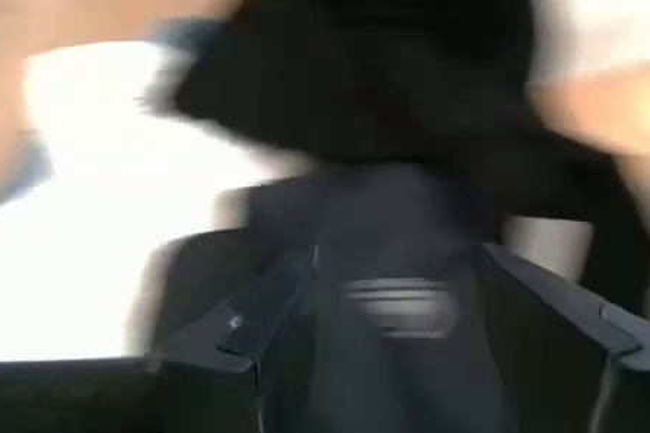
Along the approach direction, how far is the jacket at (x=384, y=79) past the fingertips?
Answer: 18.8 centimeters
